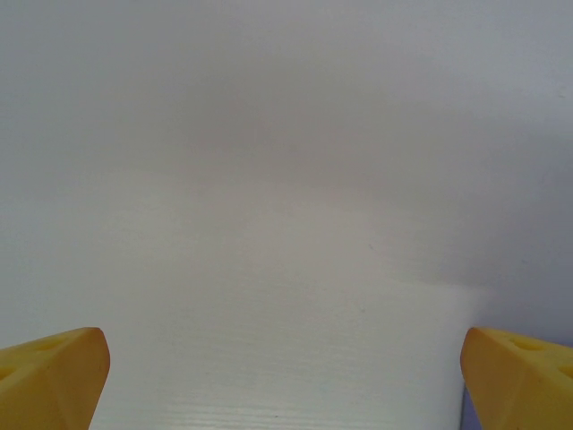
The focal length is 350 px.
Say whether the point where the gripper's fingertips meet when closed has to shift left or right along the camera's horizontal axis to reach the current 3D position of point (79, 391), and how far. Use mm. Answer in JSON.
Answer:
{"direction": "left", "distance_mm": 50}

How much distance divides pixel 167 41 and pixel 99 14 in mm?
38

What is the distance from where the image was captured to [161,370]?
18.4 cm

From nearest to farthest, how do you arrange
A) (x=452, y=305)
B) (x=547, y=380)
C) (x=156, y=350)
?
(x=547, y=380)
(x=156, y=350)
(x=452, y=305)

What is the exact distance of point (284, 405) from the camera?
194mm

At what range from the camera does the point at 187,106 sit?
194 mm

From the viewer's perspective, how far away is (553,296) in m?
0.226

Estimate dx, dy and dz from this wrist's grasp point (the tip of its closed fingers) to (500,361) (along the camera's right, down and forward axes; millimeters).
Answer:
(47, -1, -14)

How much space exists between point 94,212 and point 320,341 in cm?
14.2

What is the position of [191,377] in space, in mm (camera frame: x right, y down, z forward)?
(-49, 87, 187)

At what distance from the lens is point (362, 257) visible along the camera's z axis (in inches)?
8.12

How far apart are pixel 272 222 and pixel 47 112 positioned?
5.21 inches

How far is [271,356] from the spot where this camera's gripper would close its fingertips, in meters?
0.111

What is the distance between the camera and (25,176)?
179 millimetres

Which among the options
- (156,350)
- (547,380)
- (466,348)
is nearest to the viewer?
(547,380)

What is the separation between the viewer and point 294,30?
20.7cm

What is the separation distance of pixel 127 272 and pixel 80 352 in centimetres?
10.8

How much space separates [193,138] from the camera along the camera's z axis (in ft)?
0.637

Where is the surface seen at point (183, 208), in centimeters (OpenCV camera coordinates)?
(-5.4, -0.4, 19.1)

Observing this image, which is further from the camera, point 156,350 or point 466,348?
point 156,350

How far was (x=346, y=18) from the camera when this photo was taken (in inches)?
8.40

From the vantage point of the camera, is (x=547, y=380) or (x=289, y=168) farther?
(x=289, y=168)

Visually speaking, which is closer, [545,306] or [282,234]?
[282,234]

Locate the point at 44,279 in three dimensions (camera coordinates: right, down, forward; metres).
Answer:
(-0.122, 0.033, 0.177)

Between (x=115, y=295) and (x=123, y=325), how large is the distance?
0.054 feet

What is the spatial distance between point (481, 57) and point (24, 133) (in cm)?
27.4

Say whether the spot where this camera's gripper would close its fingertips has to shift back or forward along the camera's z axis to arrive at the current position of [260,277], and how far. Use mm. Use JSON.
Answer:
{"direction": "forward", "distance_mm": 103}
